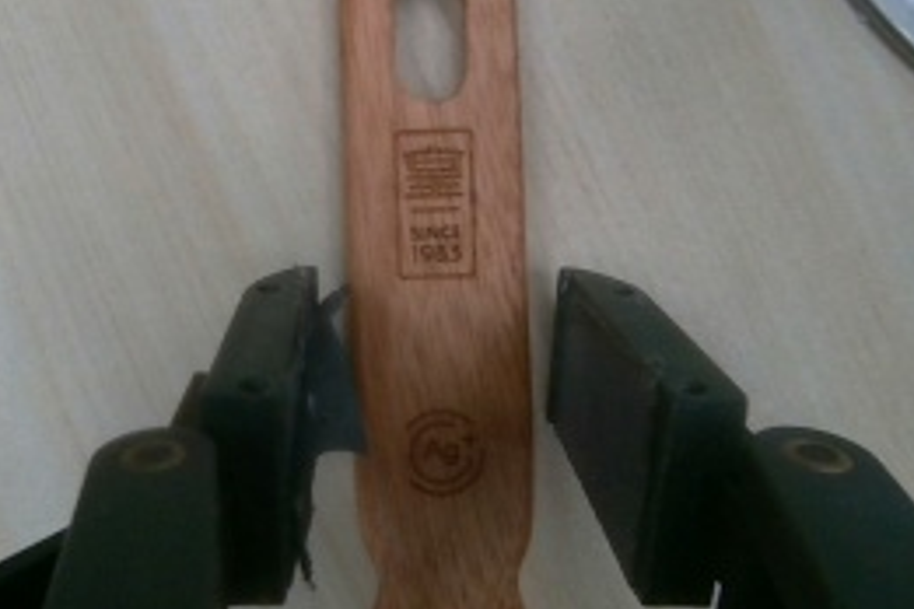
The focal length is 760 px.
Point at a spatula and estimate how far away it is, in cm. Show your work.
Location: (435, 260)
Opposite edges: (352, 290), (523, 287)
Span in pixels = √((523 - 352)² + (290 - 287)²) = 171 px
Real span ≈ 2.3 cm
Depth = focal length · real span / span in pixels = 760 · 2.3 / 171 = 10.2 cm
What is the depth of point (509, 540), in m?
0.10
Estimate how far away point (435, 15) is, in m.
0.11
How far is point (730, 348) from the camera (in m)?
0.11
